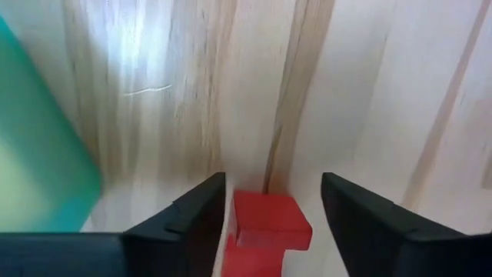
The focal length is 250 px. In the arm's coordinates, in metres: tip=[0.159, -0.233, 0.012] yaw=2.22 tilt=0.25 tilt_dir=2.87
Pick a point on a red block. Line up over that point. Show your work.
Red block: pixel (270, 221)
Spot straight below the gripper: (265, 177)
Offset right in the picture: about -0.004 m
Offset up in the picture: about -0.011 m
Picture right, in the arm's axes = (cos(yaw), sin(yaw)) = (cos(2.22), sin(2.22)) = (-0.605, 0.797)
Picture up, in the arm's axes = (-sin(yaw), cos(yaw)) = (-0.797, -0.605)
Move = offset right * picture right + offset up * picture up = -0.004 * (-0.605, 0.797) + (-0.011) * (-0.797, -0.605) = (0.011, 0.003) m
Goal = tip + move = (0.159, -0.233) + (0.011, 0.003) = (0.170, -0.230) m
Distance to move = sqrt(0.011^2 + 0.003^2) = 0.011 m
Lined up before the move (within 0.02 m)? 0.011 < 0.02, so yes
